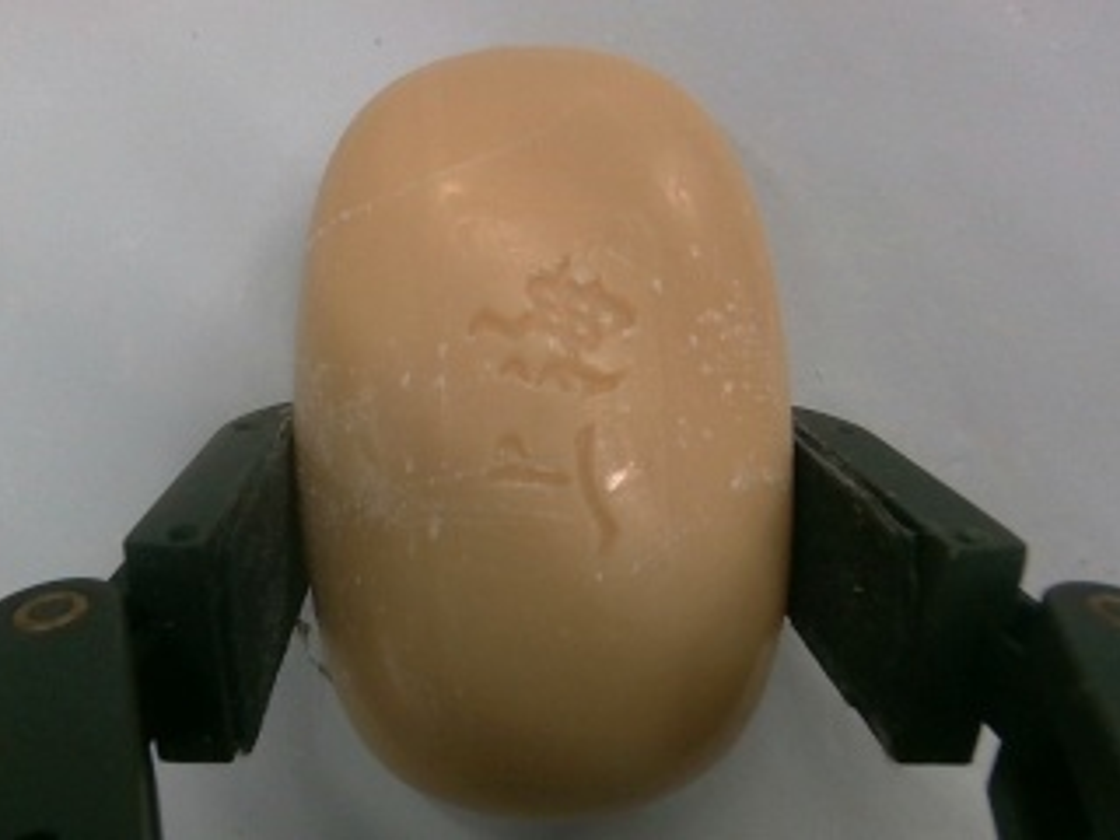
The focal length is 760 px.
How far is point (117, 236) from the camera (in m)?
0.105
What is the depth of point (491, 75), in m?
0.078
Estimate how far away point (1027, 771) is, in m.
0.062
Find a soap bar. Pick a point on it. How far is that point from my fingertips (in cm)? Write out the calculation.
Where the fingertips would meet: pixel (534, 478), depth ≈ 11.2 cm
Soap bar: pixel (544, 397), depth ≈ 6.9 cm
Ahead = object depth − fingertip depth = 6.9 − 11.2 = -4.3 cm
Right of the fingertips ≈ -0.3 cm
Down from the fingertips ≈ -1.0 cm
Distance = √(ahead² + right² + down²) = √((-4.3)² + (-0.3)² + (-1.0)²) = 4.4 cm
